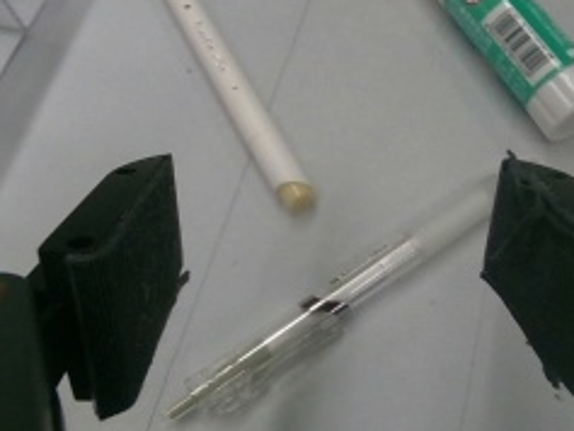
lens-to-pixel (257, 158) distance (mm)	191
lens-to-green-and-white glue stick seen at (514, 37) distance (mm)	183
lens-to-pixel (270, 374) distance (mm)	163
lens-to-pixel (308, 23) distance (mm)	222
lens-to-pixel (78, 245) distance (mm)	81
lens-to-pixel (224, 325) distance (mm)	171
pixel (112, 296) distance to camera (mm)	78
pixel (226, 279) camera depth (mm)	177
